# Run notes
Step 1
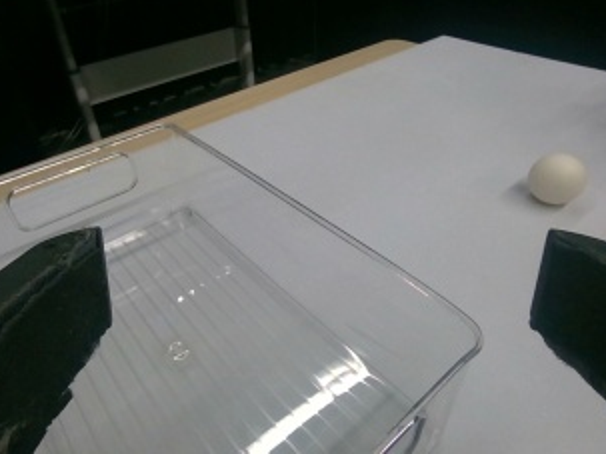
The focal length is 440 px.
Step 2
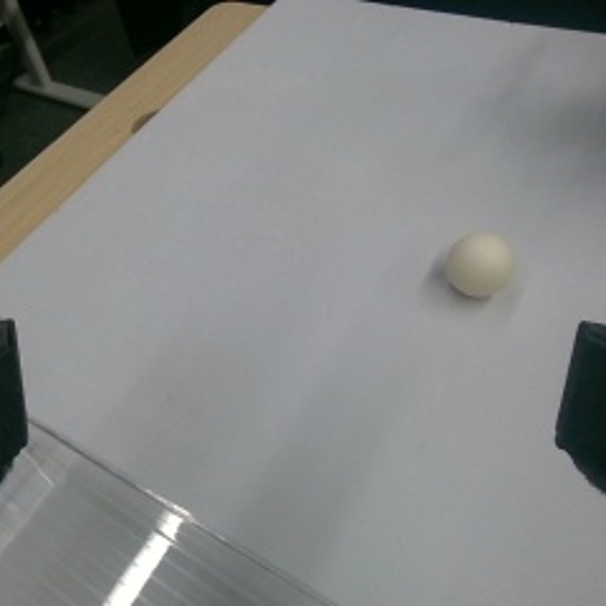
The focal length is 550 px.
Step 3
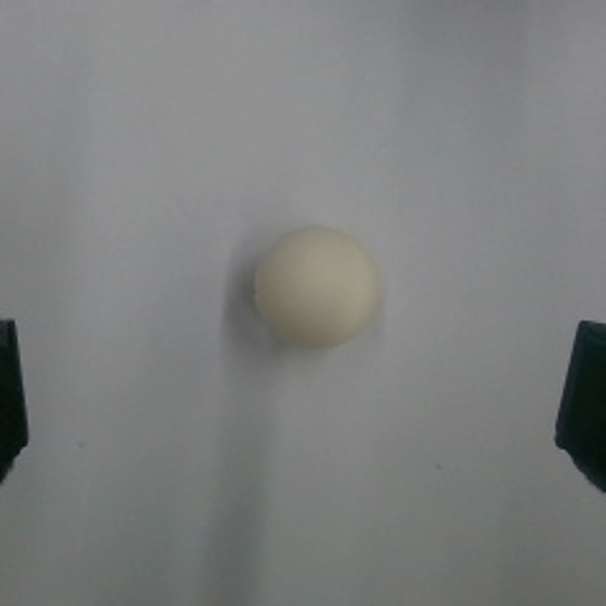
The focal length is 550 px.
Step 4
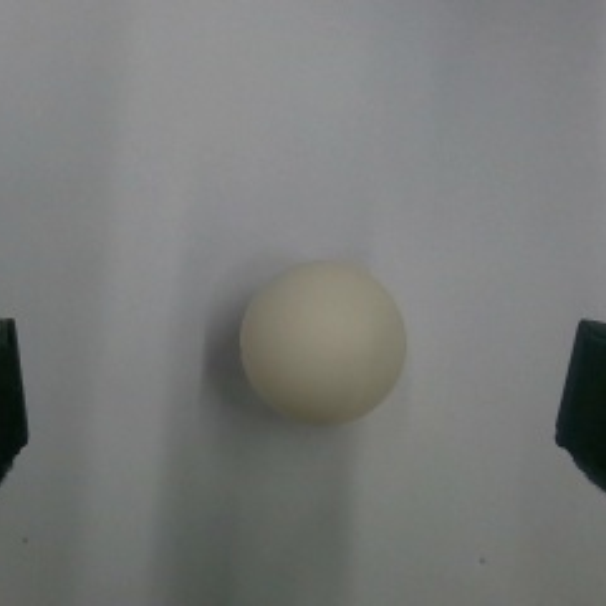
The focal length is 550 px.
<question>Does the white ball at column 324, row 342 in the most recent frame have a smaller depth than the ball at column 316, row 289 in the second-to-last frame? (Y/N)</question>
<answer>Y</answer>
